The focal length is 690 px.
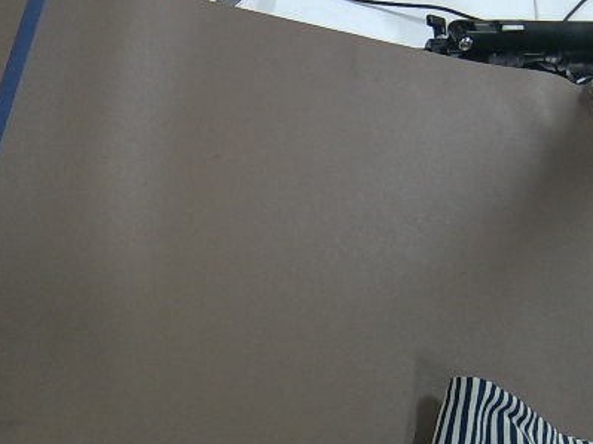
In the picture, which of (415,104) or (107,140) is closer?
(107,140)

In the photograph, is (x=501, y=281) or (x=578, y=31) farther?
(x=578, y=31)

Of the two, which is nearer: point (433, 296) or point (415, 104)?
point (433, 296)

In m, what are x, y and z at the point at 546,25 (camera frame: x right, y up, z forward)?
(0.199, 0.156, 0.580)

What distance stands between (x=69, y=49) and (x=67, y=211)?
0.353ft

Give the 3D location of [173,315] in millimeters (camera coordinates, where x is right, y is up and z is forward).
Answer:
(-62, -47, 343)

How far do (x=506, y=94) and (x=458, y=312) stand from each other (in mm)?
168

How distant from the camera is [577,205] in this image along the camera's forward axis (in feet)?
1.457

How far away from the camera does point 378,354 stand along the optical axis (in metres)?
0.362

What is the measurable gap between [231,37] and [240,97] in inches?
1.79

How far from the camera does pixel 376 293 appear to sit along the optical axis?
0.379 metres

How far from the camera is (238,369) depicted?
1.112ft

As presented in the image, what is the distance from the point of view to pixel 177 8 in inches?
17.34

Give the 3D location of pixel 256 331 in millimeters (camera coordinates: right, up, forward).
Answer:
(-20, -56, 350)

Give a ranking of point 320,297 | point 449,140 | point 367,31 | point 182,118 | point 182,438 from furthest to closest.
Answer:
point 367,31, point 449,140, point 182,118, point 320,297, point 182,438

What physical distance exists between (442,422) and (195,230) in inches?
6.38

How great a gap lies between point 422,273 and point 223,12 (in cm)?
20.8

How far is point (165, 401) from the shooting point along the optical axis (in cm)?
32.2

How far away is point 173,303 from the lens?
34.7 centimetres

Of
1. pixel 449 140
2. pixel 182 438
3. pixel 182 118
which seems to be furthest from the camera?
pixel 449 140

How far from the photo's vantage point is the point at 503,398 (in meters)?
0.358

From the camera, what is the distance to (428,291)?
388mm

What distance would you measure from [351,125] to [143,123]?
0.126 meters
